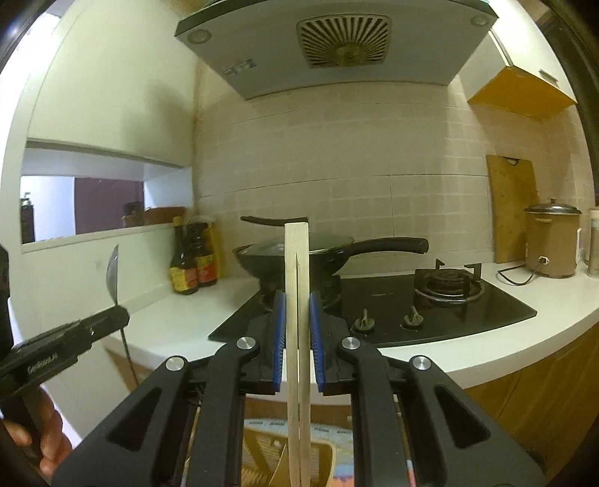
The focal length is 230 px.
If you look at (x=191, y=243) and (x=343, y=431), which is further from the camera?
(x=191, y=243)

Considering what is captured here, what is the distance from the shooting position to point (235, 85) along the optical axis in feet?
2.342

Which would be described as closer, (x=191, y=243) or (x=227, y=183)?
(x=191, y=243)

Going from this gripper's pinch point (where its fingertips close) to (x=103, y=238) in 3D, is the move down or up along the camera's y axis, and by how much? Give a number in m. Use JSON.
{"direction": "up", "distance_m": 0.053}

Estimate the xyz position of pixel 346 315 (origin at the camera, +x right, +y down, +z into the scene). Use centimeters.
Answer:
(10.9, 16.2, 49.6)

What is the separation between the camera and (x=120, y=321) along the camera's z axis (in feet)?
0.455

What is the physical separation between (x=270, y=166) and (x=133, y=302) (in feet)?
2.307

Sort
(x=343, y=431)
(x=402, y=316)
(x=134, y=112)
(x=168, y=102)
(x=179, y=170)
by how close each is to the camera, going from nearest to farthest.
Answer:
(x=343, y=431)
(x=402, y=316)
(x=134, y=112)
(x=168, y=102)
(x=179, y=170)

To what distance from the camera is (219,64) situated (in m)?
0.564

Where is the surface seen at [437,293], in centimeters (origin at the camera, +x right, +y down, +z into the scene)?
(35.9, 12.7, 50.5)

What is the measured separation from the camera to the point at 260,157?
0.875 metres

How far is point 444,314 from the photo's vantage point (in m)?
0.414

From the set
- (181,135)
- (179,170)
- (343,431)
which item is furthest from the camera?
(179,170)

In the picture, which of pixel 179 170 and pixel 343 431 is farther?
pixel 179 170

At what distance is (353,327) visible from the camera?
42.9cm

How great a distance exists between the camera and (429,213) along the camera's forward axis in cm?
77.2

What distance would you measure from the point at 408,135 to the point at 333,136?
296 millimetres

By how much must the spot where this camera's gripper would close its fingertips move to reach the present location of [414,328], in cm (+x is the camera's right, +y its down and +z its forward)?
(22.5, 12.9, 25.7)

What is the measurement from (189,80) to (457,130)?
1.234 m

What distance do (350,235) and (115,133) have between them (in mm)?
905

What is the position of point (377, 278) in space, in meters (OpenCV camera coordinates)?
(0.265, 0.118, 0.736)

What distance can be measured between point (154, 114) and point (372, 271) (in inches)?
41.09

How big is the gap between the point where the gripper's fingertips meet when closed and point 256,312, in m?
0.463

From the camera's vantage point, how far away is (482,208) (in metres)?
0.714

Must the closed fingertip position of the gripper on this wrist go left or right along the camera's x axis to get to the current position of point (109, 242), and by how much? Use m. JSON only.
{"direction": "left", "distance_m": 0.549}

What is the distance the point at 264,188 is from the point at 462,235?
823 mm

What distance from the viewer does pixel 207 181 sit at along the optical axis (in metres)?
0.934
